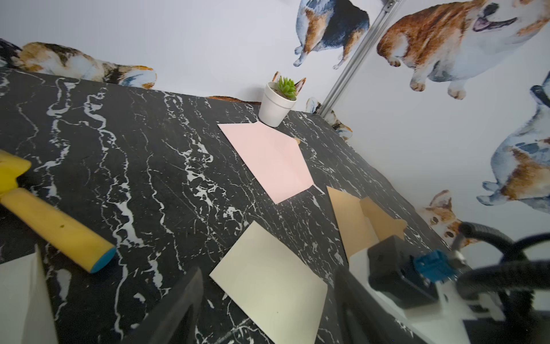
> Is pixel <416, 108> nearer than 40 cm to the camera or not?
nope
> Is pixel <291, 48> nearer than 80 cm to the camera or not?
yep
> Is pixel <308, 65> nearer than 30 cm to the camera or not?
nope
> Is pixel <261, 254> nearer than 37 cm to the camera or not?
yep
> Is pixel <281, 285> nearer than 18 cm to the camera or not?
nope
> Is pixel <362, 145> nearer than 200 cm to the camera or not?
yep
